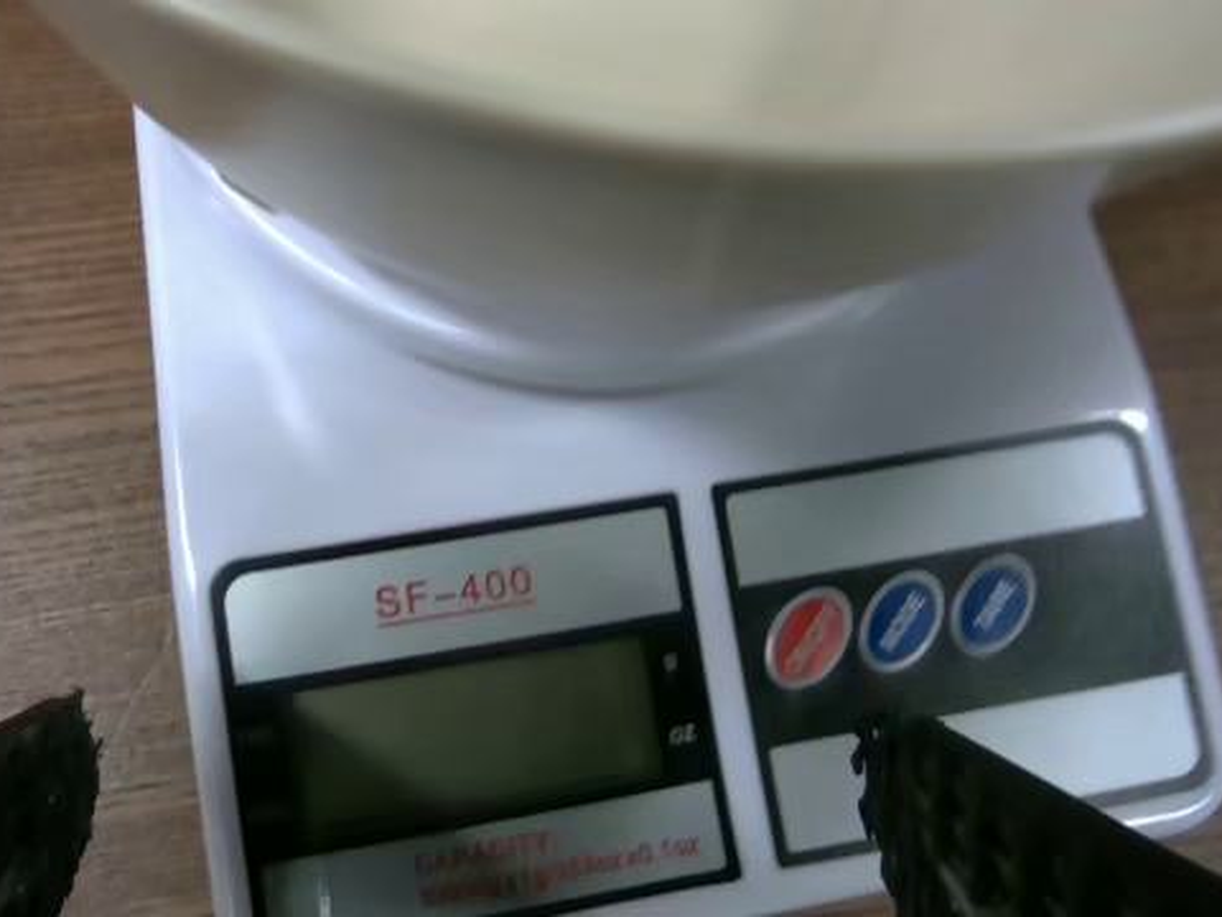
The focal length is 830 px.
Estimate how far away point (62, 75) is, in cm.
15.8
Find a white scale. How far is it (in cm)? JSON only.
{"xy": [556, 607], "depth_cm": 11.8}
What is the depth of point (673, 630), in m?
0.119
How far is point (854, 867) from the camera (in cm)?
11.7
